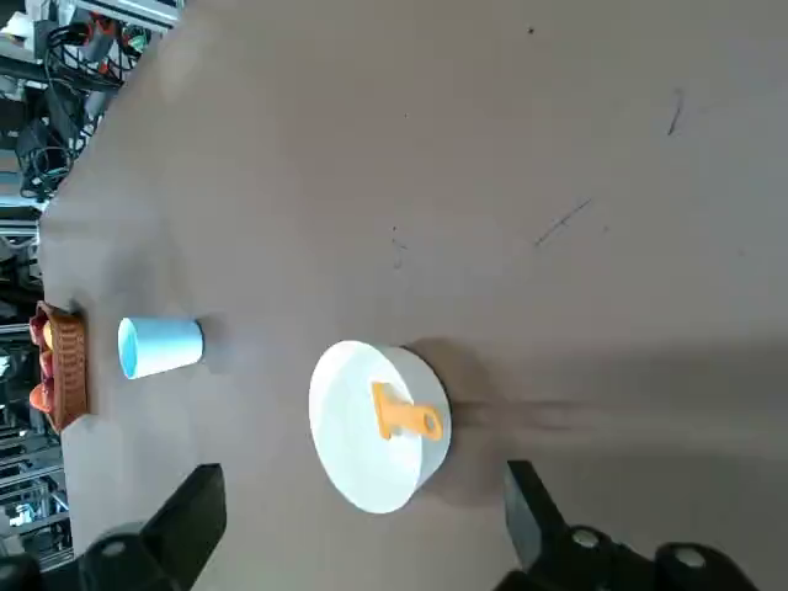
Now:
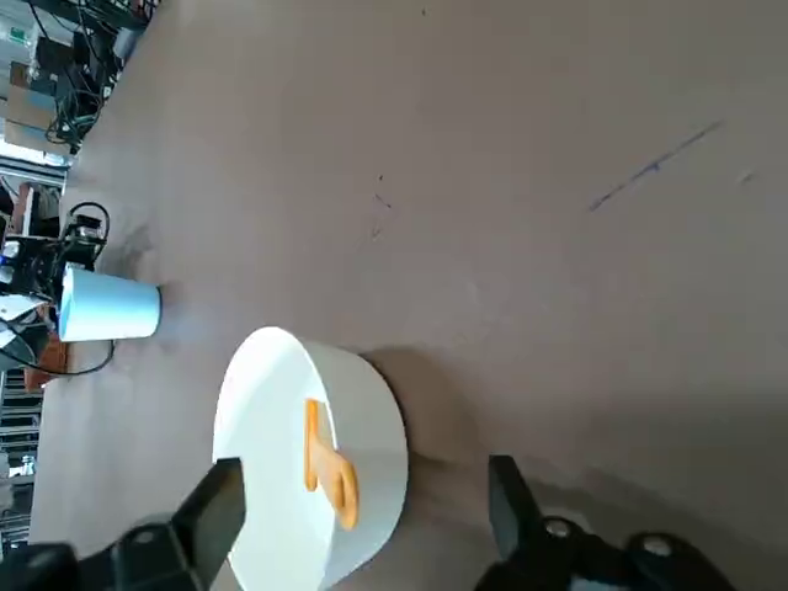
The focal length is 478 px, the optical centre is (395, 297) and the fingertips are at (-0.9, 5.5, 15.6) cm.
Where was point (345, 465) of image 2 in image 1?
[427, 407]
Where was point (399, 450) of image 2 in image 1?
[443, 402]
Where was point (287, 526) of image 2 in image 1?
[375, 465]
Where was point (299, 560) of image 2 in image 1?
[391, 482]
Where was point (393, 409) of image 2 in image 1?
[435, 378]
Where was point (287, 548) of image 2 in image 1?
[380, 477]
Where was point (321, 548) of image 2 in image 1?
[413, 462]
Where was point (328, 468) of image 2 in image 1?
[410, 414]
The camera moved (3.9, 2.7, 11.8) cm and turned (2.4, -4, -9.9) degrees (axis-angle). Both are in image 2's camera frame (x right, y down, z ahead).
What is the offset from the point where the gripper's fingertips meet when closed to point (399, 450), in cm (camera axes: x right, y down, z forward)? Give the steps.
Match in image 1: (443, 402)
Lens distortion: small
With the camera's turn undone = (443, 402) rotated by (-2.4, 4, 9.9) degrees = (457, 434)
Shift in x = 457 - 399 = 58 px
Pixels from centre = 457 - 395 = 62 px
Depth = (focal length * move right - pixels from centre * move ahead) / shift = (478 * 3.9 - 62 * 11.8) / 58 = (1864.2 - 731.6) / 58 = 1132.6 / 58 = 19.5 cm
Right of the camera = (x - centre x) * depth / focal length = (399 - 395) * 19.5 / 478 = 0.2 cm
Down from the camera = (y - centre y) * depth / focal length = (450 - 297) * 19.5 / 478 = 6.2 cm
From the fingertips = (right, down, depth) - fingertips = (0.2, 6.2, 19.5) - (-0.9, 5.5, 15.6) = (1.1, 0.7, 3.9) cm
Would closing now pinch that exact spot? no
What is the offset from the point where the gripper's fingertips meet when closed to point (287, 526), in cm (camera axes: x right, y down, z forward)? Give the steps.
Match in image 1: (375, 465)
Lens distortion: small
With the camera's turn undone = (375, 465) rotated by (-2.4, 4, 9.9) degrees = (377, 484)
Shift in x = 377 - 287 = 90 px
Pixels from centre = 377 - 395 = -18 px
Depth = (focal length * move right - pixels from centre * move ahead) / shift = (478 * 3.9 - (-18) * 11.8) / 90 = (1864.2 - (-212.4)) / 90 = 2076.6 / 90 = 23.1 cm
Right of the camera = (x - centre x) * depth / focal length = (287 - 395) * 23.1 / 478 = -5.2 cm
Down from the camera = (y - centre y) * depth / focal length = (526 - 297) * 23.1 / 478 = 11.1 cm
From the fingertips = (right, down, depth) - fingertips = (-5.2, 11.1, 23.1) - (-0.9, 5.5, 15.6) = (-4.3, 5.6, 7.5) cm
Would closing now pinch that exact spot? no
